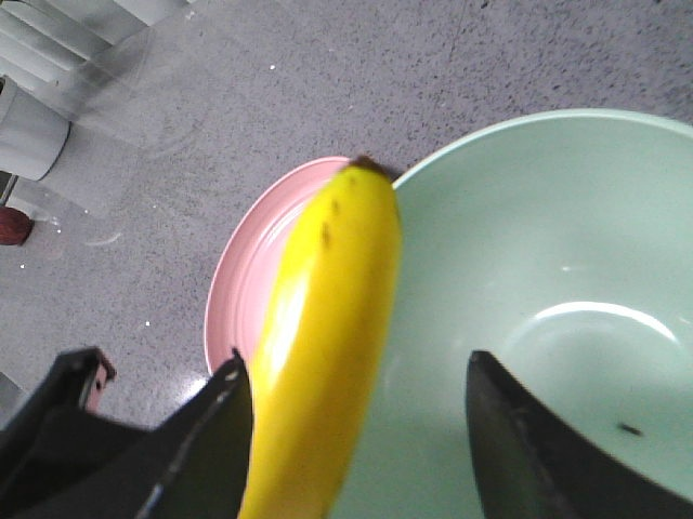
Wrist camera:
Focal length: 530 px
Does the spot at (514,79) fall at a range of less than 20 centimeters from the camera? no
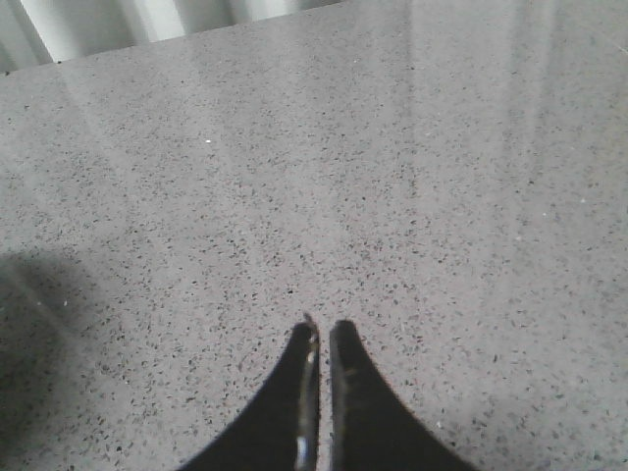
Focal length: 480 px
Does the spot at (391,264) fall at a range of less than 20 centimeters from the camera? no
